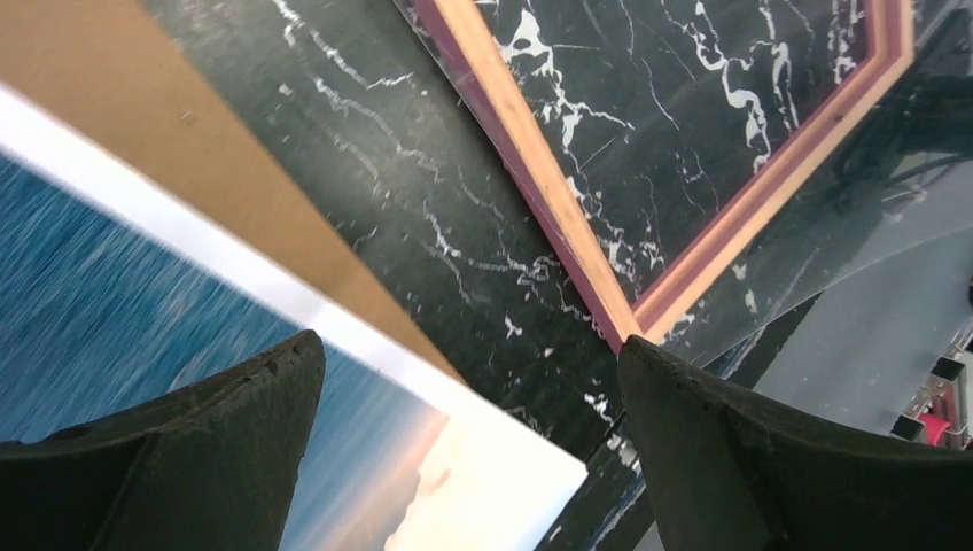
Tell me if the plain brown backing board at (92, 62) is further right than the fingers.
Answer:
no
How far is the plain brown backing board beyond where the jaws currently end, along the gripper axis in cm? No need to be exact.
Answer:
about 7 centimeters
